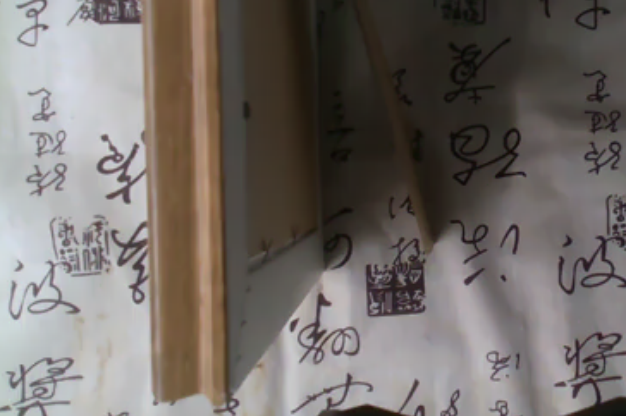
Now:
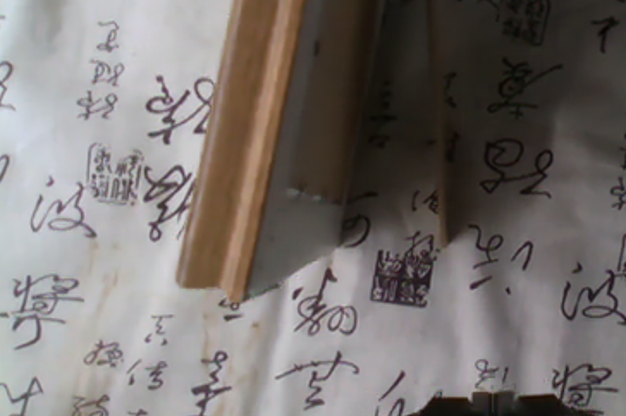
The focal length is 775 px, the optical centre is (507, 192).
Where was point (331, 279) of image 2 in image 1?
[324, 304]
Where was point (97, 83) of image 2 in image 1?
[42, 155]
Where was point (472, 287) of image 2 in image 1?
[466, 283]
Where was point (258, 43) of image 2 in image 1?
[181, 131]
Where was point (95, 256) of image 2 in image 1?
[83, 331]
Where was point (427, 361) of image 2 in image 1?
[438, 364]
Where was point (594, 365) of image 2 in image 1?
[603, 332]
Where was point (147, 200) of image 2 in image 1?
[121, 263]
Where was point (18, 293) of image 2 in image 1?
[14, 384]
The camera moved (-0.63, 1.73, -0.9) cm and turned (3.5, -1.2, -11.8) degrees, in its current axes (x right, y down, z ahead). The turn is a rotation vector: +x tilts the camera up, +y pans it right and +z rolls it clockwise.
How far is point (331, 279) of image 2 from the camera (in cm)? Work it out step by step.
Match in image 1: (324, 304)
Lens distortion: small
Corrected for the turn = (324, 304) rotated by (-3.5, 1.2, 11.8) degrees = (315, 313)
Parallax in y = 313 - 279 = 34 px
Pixels from centre = 313 - 192 = 121 px
Depth = (focal length × move down - pixels from centre × move ahead) / parallax = (775 × 1.73 - 121 × (-0.9)) / 34 = (1340.75 - (-108.9)) / 34 = 1449.65 / 34 = 42.6 cm
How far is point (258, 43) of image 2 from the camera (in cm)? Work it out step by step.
Match in image 1: (181, 131)
Lens distortion: small
Corrected for the turn = (181, 131) rotated by (-3.5, 1.2, 11.8) degrees = (216, 116)
Parallax in y = 116 - 43 = 73 px
Pixels from centre = 116 - 192 = -76 px
Depth = (focal length × move down - pixels from centre × move ahead) / parallax = (775 × 1.73 - (-76) × (-0.9)) / 73 = (1340.75 - 68.4) / 73 = 1272.35 / 73 = 17.4 cm
